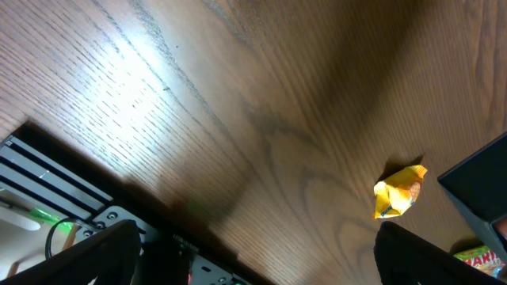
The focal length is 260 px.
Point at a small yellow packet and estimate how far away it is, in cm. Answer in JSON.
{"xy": [397, 190], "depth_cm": 32.6}
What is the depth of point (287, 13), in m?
0.218
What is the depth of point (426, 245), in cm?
7.2
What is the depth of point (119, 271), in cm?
8.4
